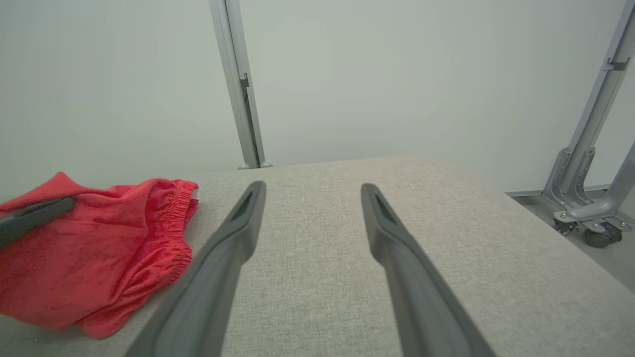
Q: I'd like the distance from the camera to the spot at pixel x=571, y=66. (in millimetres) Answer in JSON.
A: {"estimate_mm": 639}
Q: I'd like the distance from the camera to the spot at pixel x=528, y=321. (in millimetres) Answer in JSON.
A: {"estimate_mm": 179}
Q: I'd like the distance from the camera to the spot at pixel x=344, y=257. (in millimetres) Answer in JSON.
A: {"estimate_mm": 243}
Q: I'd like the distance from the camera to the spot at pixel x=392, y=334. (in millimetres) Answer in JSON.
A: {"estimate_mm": 179}
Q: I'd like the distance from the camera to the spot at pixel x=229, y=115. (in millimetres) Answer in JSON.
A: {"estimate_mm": 670}
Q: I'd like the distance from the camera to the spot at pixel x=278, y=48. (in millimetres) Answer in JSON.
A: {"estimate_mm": 598}
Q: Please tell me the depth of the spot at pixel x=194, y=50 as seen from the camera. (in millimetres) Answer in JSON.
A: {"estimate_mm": 588}
